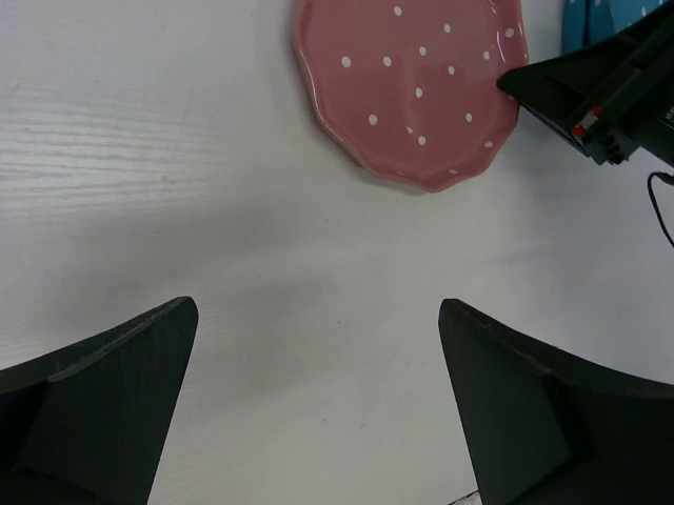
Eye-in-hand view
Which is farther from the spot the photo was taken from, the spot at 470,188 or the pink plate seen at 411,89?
the spot at 470,188
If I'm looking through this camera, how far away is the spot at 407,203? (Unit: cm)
about 31.1 cm
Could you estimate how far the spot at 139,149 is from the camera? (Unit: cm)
about 22.3 cm
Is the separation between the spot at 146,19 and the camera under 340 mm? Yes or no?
yes
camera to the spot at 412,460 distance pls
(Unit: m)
about 0.347 m
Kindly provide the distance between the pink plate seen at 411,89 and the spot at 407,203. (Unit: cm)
about 8.1 cm
